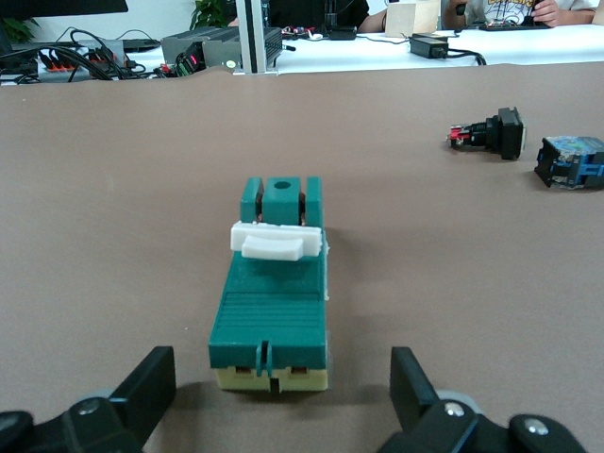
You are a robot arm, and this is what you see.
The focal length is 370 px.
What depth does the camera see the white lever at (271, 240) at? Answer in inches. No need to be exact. 6 inches
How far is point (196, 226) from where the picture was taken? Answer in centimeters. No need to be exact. 25 centimeters
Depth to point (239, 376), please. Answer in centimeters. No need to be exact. 14 centimeters
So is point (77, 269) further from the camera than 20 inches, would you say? no
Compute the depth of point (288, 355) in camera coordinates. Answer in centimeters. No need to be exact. 13 centimeters
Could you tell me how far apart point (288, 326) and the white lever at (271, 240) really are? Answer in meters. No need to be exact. 0.04 meters
